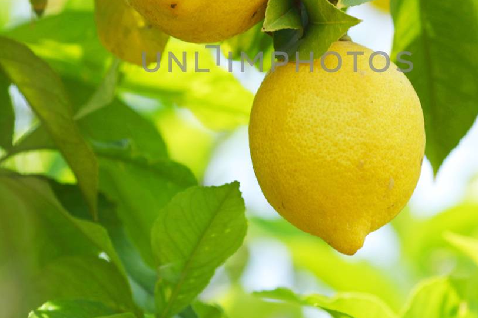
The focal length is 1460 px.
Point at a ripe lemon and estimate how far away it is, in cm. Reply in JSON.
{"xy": [338, 143], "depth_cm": 50.8}
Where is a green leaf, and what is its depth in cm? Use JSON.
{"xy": [445, 37], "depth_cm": 63.2}
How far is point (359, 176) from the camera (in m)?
0.509
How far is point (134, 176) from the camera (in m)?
0.661
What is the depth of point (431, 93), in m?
0.626
